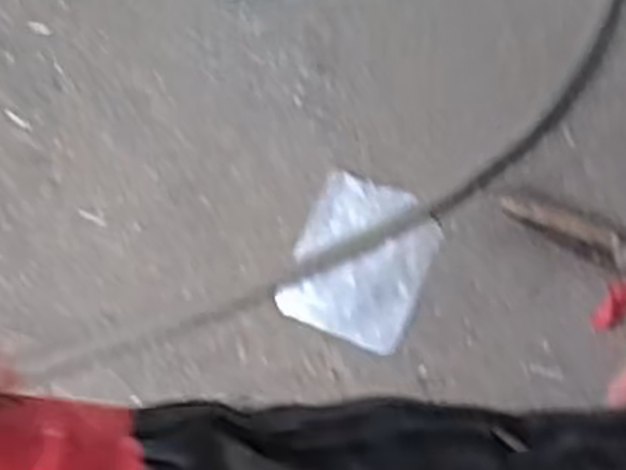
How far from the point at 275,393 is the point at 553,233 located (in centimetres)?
17.3

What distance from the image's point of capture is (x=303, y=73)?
1.824 ft

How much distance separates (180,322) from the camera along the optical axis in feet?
1.770

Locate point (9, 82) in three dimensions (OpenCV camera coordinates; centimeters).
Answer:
(-16.0, -8.0, 54.4)

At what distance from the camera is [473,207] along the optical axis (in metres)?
0.554

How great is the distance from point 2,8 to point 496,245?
29.3cm

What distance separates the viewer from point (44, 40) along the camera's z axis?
1.788 ft

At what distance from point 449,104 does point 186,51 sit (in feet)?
0.479

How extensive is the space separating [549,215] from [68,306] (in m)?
0.260

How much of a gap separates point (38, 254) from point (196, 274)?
82mm

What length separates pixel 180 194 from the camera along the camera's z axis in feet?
1.790

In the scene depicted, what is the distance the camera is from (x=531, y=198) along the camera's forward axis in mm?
555

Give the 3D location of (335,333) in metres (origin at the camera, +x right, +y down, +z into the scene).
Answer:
(0.012, 0.053, 0.544)

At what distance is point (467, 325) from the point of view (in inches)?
21.77

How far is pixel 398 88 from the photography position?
558 mm

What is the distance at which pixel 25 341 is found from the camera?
0.529m

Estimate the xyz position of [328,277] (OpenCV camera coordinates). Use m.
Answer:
(0.008, 0.023, 0.544)

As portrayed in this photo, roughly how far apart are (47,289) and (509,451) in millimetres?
294
